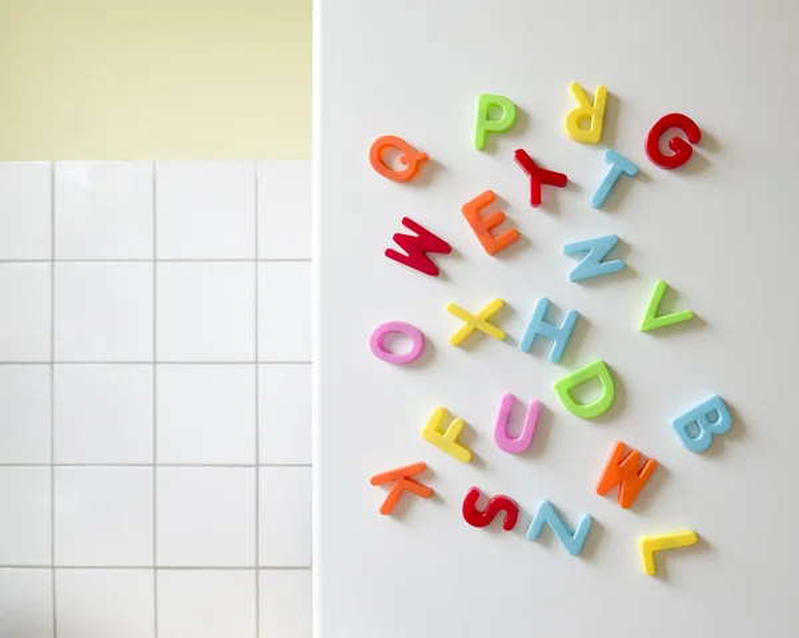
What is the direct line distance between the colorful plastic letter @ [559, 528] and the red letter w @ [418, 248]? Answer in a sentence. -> The direct distance between the colorful plastic letter @ [559, 528] and the red letter w @ [418, 248] works out to 20 cm.
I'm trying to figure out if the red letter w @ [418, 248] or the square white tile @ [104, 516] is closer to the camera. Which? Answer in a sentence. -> In this photo, of the red letter w @ [418, 248] and the square white tile @ [104, 516], the one closer to the camera is the red letter w.
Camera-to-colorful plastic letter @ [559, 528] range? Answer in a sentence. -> The distance between the lens and the colorful plastic letter @ [559, 528] is 79 cm.
